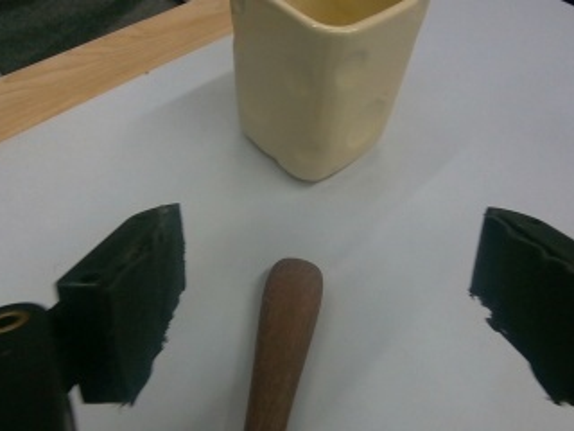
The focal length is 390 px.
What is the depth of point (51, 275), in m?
0.21
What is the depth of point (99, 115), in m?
0.28
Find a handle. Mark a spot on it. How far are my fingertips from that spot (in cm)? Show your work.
Where the fingertips would meet: pixel (327, 241), depth ~ 11.4 cm
Handle: pixel (293, 293), depth ~ 19.5 cm
Forward = object depth - fingertip depth = 19.5 - 11.4 = 8.1 cm
Right of the fingertips ~ -1.0 cm
Down from the fingertips ~ 3.1 cm
Distance = sqrt(forward**2 + right**2 + down**2) = sqrt(8.1**2 + (-1.0)**2 + 3.1**2) = 8.7 cm
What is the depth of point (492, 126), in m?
0.30
